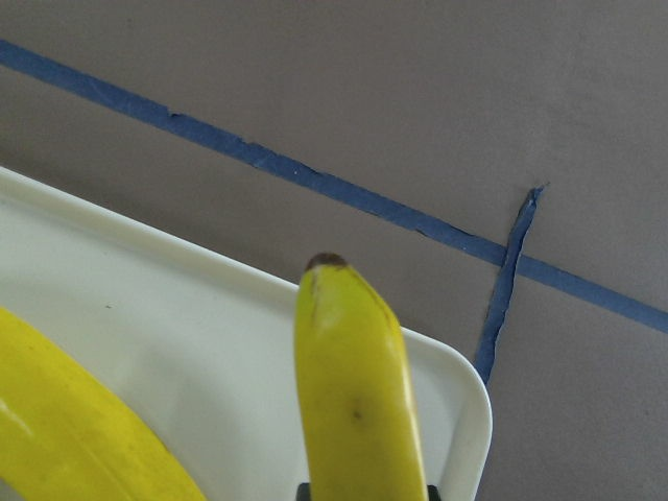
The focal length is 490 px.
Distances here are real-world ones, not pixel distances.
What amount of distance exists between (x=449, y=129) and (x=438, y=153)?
0.01 m

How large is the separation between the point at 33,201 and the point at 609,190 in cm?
26.1

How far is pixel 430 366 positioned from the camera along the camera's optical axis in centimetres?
20.8

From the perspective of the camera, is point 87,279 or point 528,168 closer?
point 87,279

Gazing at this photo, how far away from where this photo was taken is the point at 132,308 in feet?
0.62

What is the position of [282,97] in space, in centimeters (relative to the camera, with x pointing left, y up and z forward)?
(2.3, 6.9, 21.4)

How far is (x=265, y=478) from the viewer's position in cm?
19.1

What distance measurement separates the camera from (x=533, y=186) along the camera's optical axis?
0.24 m

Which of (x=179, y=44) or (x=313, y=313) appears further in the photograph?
(x=179, y=44)

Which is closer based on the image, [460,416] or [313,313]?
[313,313]

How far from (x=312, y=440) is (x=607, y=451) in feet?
0.57

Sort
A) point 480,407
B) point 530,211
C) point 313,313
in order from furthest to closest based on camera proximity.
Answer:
point 530,211, point 480,407, point 313,313

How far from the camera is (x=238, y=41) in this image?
213 millimetres

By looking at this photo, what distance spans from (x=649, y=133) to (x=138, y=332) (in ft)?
0.89

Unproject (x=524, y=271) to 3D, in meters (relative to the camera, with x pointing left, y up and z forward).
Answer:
(-0.090, -0.009, 0.230)

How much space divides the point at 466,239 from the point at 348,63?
9.8 cm

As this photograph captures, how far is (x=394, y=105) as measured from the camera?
22.6cm

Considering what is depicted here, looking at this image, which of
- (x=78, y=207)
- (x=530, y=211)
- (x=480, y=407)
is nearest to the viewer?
(x=78, y=207)

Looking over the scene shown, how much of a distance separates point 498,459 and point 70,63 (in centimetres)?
24.8

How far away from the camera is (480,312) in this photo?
0.731 feet

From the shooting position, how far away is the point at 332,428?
12.3cm

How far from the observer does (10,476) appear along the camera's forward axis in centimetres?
14.5

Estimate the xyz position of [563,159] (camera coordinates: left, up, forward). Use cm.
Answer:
(-11.4, 4.7, 24.2)
